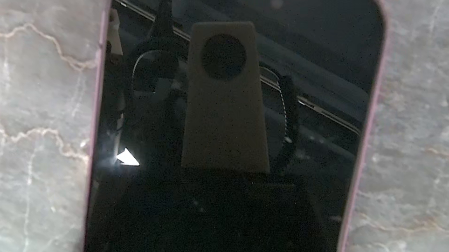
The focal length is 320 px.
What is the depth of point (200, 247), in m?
0.090
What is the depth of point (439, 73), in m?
0.089
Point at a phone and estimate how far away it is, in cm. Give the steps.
Pixel: (245, 51)
Edge pixels: (91, 169), (352, 197)
Apparent span = sqrt((352 - 91)^2 + (197 - 169)^2) = 262 px
Real span: about 7.7 cm
Depth = focal length * real span / apparent span = 320 * 7.7 / 262 = 9.4 cm
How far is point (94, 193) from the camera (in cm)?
9.3
